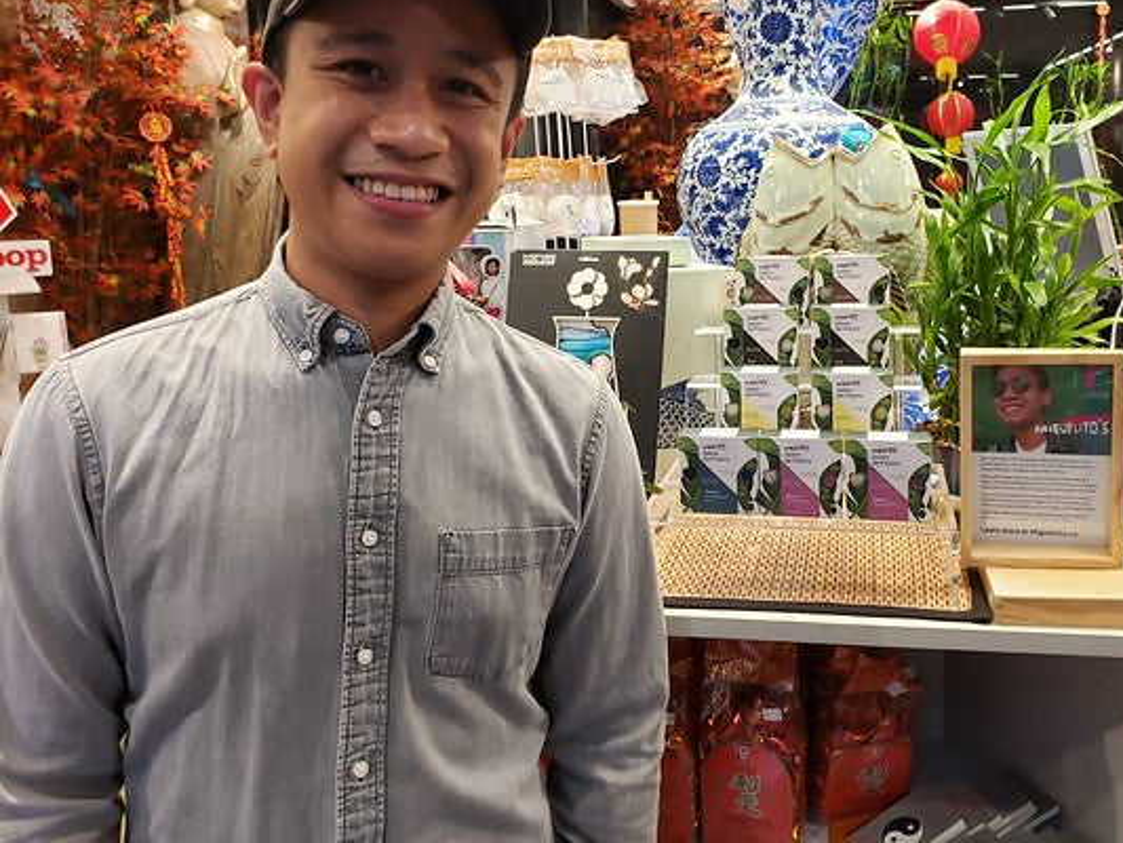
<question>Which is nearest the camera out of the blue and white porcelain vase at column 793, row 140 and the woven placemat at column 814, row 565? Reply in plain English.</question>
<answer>Closer: the woven placemat</answer>
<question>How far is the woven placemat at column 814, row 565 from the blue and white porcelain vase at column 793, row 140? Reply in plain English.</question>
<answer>Just about 0.62 metres.</answer>
